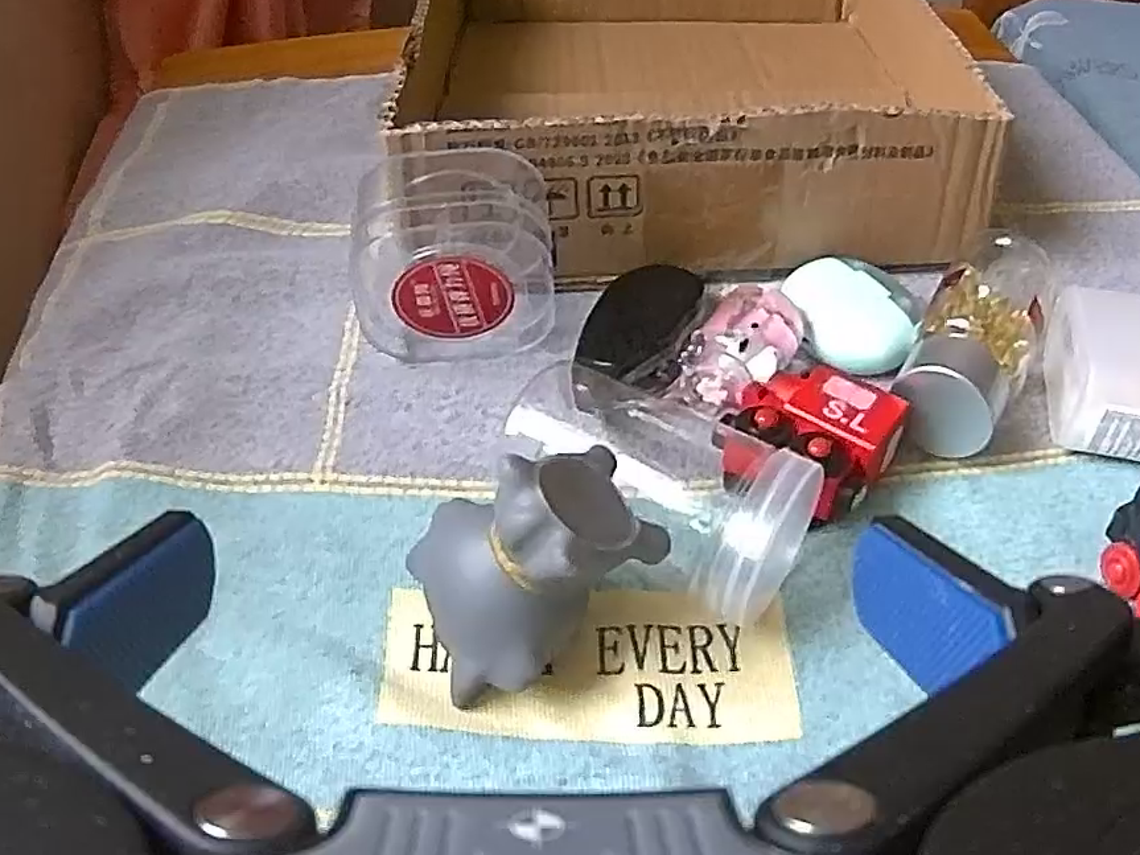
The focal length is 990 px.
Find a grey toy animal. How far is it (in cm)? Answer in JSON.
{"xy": [506, 572], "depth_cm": 24.5}
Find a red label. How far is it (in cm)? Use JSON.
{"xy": [440, 299], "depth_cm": 35.5}
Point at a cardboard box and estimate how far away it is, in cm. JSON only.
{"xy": [807, 126], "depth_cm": 36.1}
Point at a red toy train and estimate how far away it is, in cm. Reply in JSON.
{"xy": [828, 418], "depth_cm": 30.9}
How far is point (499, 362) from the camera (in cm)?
37.8
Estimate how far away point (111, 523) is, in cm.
31.5
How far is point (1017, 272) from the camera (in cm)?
40.4
